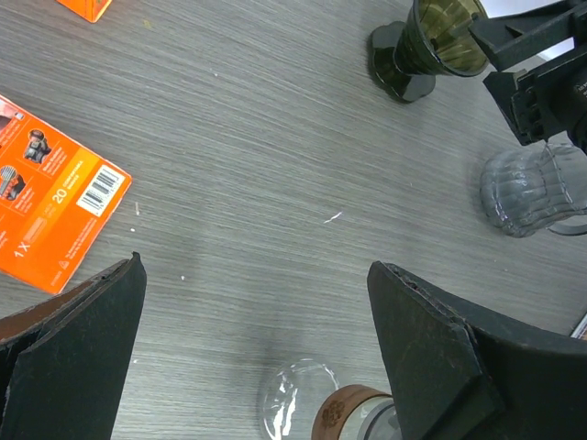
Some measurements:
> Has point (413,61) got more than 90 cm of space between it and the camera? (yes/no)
No.
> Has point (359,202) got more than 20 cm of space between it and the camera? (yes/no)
Yes.
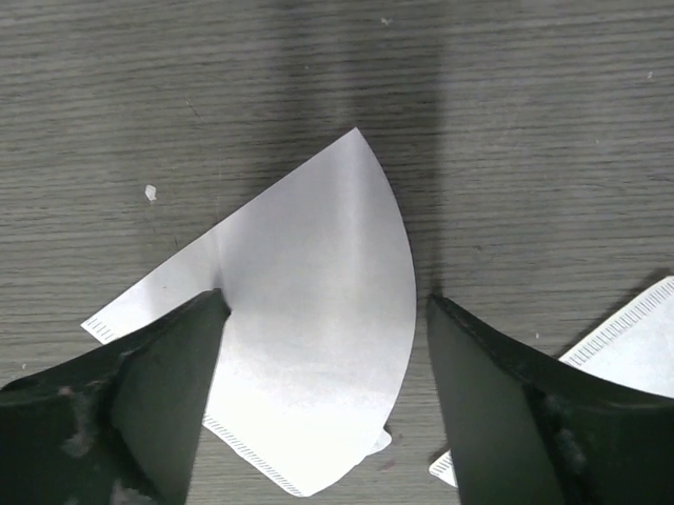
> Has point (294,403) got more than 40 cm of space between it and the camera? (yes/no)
No.
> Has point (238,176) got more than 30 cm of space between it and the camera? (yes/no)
No.
